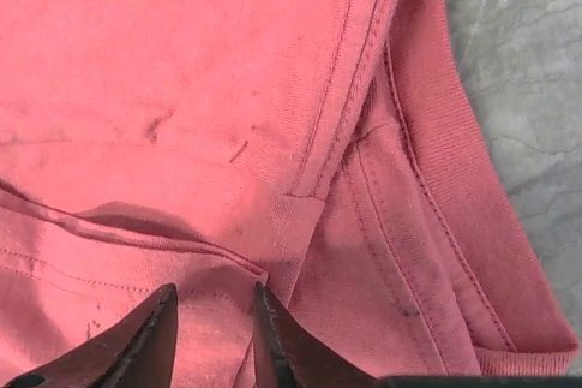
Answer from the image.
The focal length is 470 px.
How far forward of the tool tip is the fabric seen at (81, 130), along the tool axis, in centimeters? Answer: 5
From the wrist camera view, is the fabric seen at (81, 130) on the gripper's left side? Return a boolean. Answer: true
